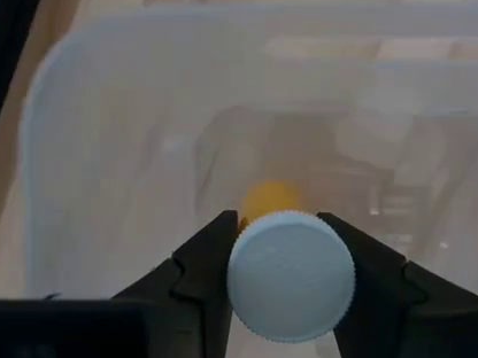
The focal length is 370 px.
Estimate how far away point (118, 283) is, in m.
0.155
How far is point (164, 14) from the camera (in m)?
0.142
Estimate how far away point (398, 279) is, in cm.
6.6
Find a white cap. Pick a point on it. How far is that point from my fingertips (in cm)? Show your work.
Where the fingertips would meet: at (284, 233), depth ≈ 11.0 cm
White cap: at (291, 266), depth ≈ 7.3 cm
Forward = object depth − fingertip depth = 7.3 − 11.0 = -3.7 cm
Right of the fingertips ≈ -0.2 cm
Down from the fingertips ≈ 0.0 cm
Distance = √(forward² + right² + down²) = √((-3.7)² + (-0.2)² + 0.0²) = 3.7 cm
